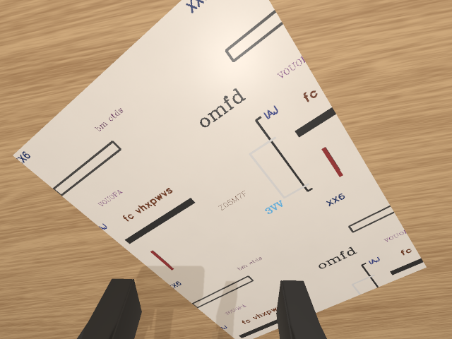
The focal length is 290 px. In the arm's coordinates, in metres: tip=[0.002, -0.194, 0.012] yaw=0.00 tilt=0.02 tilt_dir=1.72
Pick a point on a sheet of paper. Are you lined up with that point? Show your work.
Sheet of paper: at (224, 169)
Spot straight below the gripper: (218, 176)
Offset right in the image ≈ 0.005 m
Offset up in the image ≈ 0.006 m
Image right, in the arm's axes = (cos(yaw), sin(yaw)) = (cos(0.00), sin(0.00)) = (1.000, 0.000)
Image up, in the arm's axes = (-sin(yaw), cos(yaw)) = (0.000, 1.000)
Move = offset right × image right + offset up × image up = 0.005 × (1.000, 0.000) + 0.006 × (0.000, 1.000) = (0.005, 0.006) m
Target = tip + move = (0.002, -0.194) + (0.005, 0.006) = (0.007, -0.188) m
Length of the move = √(0.005² + 0.006²) = 0.008 m
Lined up (within 0.02 m)? 0.008 < 0.02, so yes
